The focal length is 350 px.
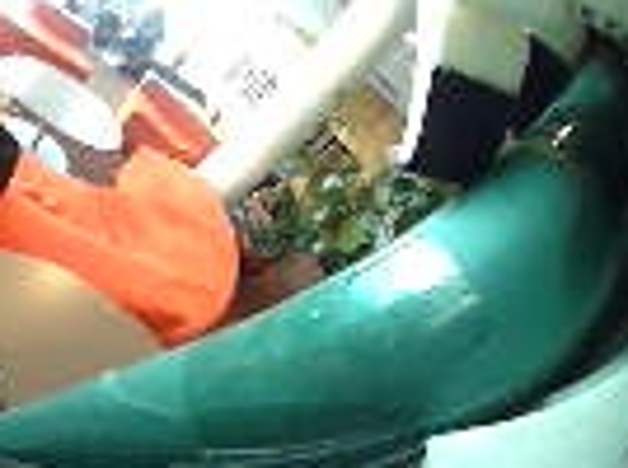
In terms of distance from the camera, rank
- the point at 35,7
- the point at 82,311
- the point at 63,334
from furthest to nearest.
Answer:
the point at 35,7, the point at 82,311, the point at 63,334

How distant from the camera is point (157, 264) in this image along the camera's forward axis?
1.138m

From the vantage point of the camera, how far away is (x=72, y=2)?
3595mm

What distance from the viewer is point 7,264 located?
454 mm

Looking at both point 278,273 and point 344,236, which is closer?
point 344,236

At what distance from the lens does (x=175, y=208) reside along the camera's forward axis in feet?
6.987

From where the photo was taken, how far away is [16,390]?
0.365m

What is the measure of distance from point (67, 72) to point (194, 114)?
53.07 inches

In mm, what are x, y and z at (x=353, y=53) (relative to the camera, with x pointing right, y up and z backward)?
(474, 1468, -3112)

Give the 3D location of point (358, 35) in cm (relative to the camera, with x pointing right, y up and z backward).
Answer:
(54.4, 161.0, -306.0)

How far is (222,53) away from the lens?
5.454 m

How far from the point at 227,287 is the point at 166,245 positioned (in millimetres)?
508

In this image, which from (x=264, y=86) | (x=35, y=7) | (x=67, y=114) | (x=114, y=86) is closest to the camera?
(x=67, y=114)

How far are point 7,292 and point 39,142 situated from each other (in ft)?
6.500

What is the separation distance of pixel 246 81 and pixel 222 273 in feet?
14.884

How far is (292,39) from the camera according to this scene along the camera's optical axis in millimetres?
5918

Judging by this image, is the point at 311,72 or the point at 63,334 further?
the point at 311,72

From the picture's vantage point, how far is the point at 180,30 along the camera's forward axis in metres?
4.859

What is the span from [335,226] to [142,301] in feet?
5.435

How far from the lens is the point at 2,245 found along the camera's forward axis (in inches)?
23.14

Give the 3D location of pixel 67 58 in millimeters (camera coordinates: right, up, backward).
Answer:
(-1881, 1567, -2282)

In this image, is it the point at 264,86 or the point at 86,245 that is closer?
the point at 86,245

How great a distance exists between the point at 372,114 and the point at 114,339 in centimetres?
603.6
